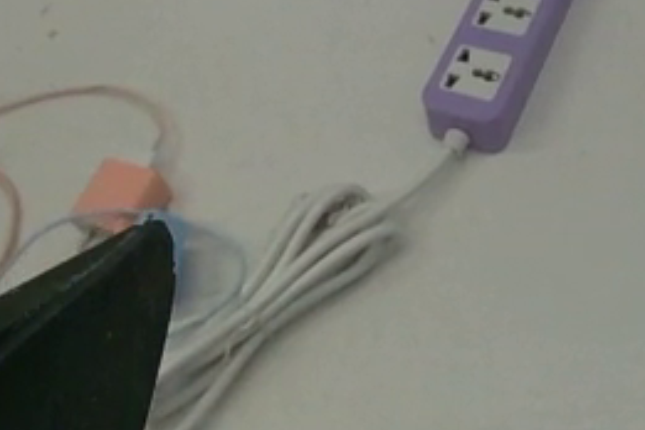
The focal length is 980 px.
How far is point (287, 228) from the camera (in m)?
0.518
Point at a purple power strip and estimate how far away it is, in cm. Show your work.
Pixel: (475, 95)
Edge pixels: (467, 15), (548, 52)
Span in pixels = sqrt((548 - 467)^2 + (52 - 15)^2) = 89 px
Physical span: about 5.3 cm
Depth = focal length * physical span / span in pixels = 980 * 5.3 / 89 = 58.4 cm
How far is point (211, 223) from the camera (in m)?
0.567
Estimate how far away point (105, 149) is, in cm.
61.1
